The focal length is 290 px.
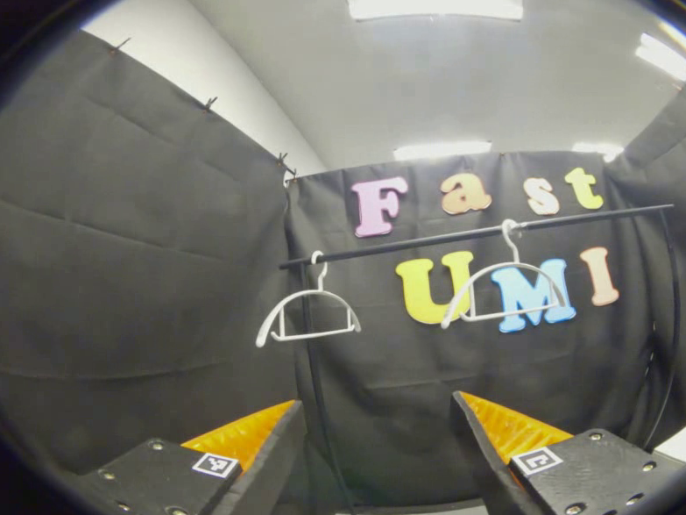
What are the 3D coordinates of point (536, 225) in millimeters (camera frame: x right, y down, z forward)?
(415, -80, 496)

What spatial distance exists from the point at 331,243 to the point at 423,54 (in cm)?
211.7

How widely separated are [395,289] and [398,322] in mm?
170

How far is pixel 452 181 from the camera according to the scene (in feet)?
4.48

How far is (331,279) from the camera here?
1302mm

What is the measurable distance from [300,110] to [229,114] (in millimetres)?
1173

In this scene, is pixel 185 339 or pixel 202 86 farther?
pixel 202 86

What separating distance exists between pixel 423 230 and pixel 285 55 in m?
2.24

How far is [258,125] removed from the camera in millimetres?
2049

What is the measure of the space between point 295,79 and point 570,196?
257.9 cm

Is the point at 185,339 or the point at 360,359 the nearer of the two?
the point at 185,339

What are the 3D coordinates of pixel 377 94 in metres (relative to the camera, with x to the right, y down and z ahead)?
(0.295, -1.864, 2.357)

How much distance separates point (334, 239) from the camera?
140.7 cm

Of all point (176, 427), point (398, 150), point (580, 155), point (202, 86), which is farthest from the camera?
point (398, 150)

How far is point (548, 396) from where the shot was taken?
0.81 meters

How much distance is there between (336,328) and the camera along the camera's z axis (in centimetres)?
116.0

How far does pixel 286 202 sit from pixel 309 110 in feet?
5.71

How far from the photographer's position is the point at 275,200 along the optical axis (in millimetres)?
1482

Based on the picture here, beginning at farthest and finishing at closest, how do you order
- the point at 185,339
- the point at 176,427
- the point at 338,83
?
the point at 338,83
the point at 185,339
the point at 176,427

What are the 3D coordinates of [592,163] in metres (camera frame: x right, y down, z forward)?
(1.525, -0.685, 1.116)

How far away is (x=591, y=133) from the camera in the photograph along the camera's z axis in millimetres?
1922

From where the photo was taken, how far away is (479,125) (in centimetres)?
251.5

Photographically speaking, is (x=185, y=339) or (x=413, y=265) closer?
(x=185, y=339)
